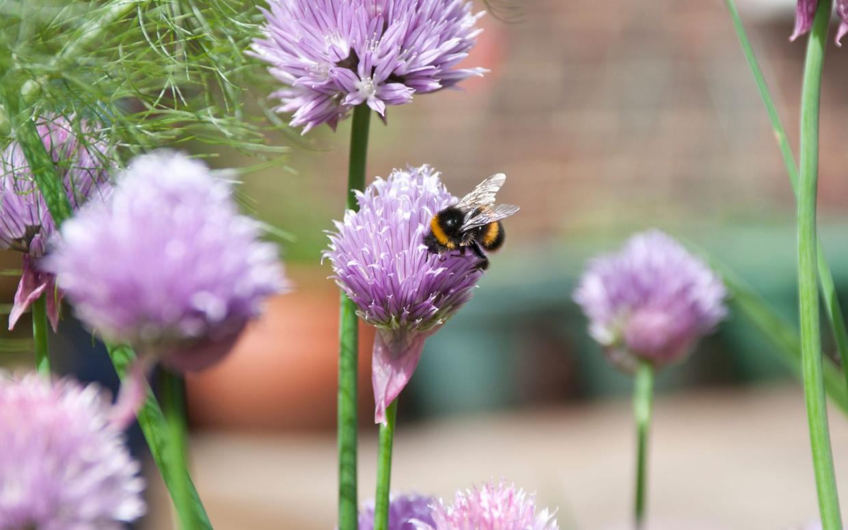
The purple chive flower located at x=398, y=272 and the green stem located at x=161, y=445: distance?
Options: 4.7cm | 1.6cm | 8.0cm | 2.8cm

4.7cm

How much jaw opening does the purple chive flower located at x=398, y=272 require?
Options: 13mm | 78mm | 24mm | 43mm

24mm

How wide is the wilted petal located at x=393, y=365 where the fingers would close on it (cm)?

0.7cm

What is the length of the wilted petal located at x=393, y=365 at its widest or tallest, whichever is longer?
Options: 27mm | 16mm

16mm

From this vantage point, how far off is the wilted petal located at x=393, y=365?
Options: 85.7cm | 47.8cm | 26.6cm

26.6cm

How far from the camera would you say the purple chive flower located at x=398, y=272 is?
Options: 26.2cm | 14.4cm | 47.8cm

26.2cm

